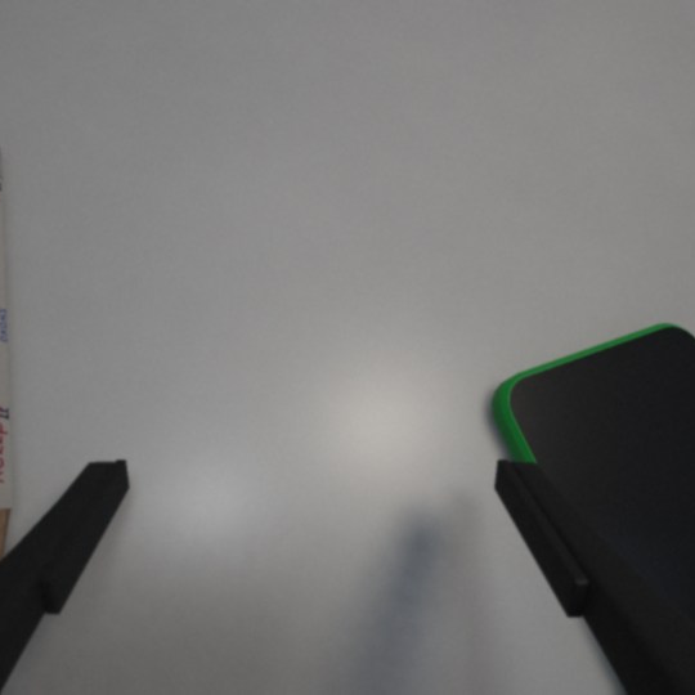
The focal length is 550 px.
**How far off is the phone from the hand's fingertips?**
10.3 cm

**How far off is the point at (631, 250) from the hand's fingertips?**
15.0 cm

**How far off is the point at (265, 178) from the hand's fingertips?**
10.2 cm

